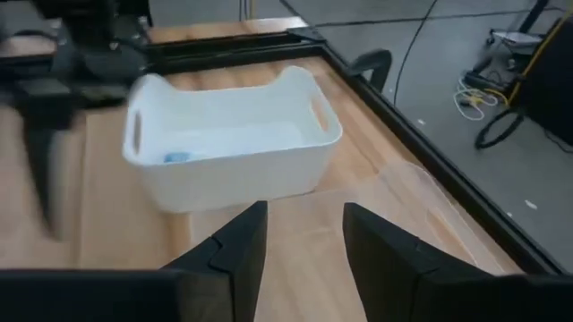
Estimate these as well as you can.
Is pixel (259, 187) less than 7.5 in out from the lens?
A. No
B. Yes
A.
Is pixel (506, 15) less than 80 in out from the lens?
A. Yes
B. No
B.
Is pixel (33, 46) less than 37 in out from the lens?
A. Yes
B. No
A.
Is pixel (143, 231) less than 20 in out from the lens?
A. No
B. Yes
B.
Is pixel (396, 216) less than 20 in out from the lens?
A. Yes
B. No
A.
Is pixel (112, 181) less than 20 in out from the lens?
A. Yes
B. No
A.
